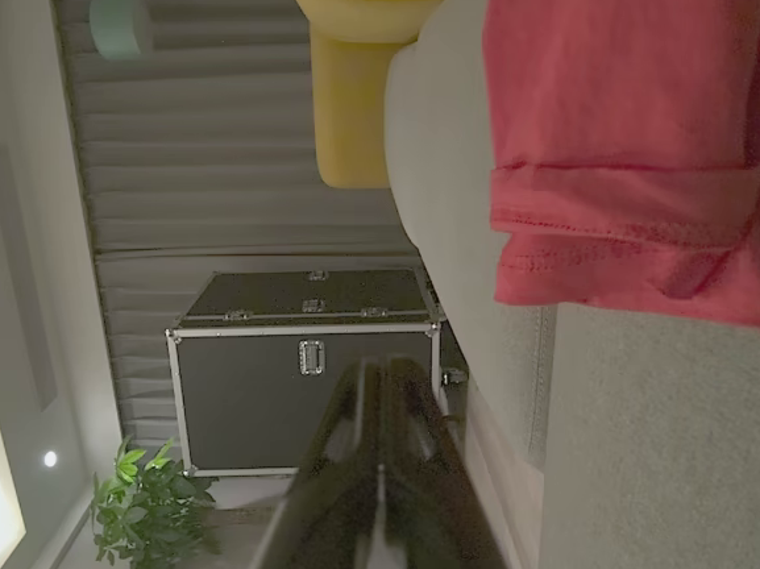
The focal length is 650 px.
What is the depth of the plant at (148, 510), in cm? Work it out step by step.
Physical size ≈ 60.2 cm
Edges: (115, 473), (190, 556)
Size in the image = sqrt((190 - 115)^2 + (556 - 473)^2) = 112 px
Distance from the camera = focal length * physical size / size in the image = 650 * 60.2 / 112 = 349.4 cm
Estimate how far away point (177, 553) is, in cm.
340.8
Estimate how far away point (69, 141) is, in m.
3.510
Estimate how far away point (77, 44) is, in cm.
339.3
